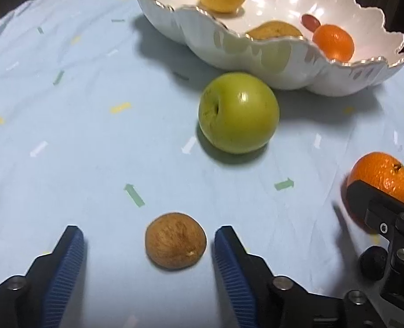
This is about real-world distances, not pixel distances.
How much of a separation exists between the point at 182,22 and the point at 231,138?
80 mm

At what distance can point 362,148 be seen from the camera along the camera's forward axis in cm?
19.0

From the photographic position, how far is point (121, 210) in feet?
0.444

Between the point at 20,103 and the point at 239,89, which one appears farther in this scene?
the point at 20,103

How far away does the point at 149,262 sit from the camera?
0.122 metres

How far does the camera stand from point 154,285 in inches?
4.56

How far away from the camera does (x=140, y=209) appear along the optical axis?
0.138m

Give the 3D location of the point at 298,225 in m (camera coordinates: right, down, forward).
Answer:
(0.056, 0.035, 0.146)

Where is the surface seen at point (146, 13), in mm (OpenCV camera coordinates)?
(-39, -117, 185)

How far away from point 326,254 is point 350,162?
0.077 m

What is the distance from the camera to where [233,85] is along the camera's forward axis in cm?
14.4

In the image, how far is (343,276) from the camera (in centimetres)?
13.0

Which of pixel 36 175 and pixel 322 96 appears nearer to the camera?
pixel 36 175

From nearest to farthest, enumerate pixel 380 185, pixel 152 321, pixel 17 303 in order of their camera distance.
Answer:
pixel 17 303
pixel 152 321
pixel 380 185

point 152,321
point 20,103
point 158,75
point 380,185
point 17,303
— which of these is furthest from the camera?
point 158,75

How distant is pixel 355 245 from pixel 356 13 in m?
0.276

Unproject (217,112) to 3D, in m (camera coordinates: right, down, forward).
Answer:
(0.009, -0.028, 0.147)

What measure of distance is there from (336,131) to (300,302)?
16.0cm

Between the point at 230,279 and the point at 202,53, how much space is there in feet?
0.466

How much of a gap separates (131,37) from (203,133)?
142 mm

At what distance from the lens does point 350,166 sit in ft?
0.582

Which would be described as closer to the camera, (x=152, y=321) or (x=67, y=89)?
(x=152, y=321)

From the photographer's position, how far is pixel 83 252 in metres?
0.114
